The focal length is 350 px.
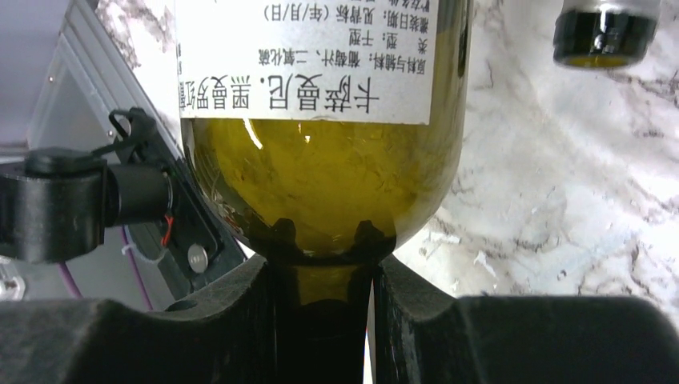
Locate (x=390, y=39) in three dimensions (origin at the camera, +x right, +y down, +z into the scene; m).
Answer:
(0.010, -0.030, 0.067)

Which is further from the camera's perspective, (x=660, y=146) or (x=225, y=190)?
(x=660, y=146)

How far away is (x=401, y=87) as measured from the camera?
72mm

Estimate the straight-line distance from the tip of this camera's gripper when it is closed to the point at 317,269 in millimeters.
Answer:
60

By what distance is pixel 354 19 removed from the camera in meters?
0.07

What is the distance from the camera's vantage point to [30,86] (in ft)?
1.62

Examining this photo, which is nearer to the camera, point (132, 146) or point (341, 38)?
point (341, 38)

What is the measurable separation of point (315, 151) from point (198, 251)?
32.7 cm

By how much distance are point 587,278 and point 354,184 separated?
19.1 cm

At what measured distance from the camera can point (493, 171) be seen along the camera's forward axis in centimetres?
21.5

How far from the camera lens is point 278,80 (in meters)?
0.07

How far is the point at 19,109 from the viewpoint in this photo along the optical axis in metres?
0.51

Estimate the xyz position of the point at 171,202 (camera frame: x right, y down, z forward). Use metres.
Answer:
(-0.177, 0.009, 0.361)

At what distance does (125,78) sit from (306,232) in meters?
0.43

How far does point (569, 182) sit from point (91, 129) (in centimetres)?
52.7

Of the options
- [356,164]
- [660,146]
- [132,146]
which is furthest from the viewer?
[132,146]

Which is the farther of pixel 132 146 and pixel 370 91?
pixel 132 146

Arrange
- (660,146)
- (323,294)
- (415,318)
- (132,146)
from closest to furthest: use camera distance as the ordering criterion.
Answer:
(415,318), (323,294), (660,146), (132,146)

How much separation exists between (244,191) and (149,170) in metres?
0.32

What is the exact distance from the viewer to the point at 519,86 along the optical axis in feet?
0.67

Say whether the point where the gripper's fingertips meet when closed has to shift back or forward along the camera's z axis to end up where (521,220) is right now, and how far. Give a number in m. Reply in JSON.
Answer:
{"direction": "forward", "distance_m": 0.061}

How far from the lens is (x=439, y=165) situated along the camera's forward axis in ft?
0.27

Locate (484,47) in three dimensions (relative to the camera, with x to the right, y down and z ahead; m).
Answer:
(0.087, -0.090, 0.211)

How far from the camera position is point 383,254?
3.58 inches

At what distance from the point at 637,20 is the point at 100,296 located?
0.60m

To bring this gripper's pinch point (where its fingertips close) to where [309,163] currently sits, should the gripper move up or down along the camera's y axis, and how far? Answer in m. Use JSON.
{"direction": "up", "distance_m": 0.025}

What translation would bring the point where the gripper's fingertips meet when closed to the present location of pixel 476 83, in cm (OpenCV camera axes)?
(8.9, -8.8, 6.6)
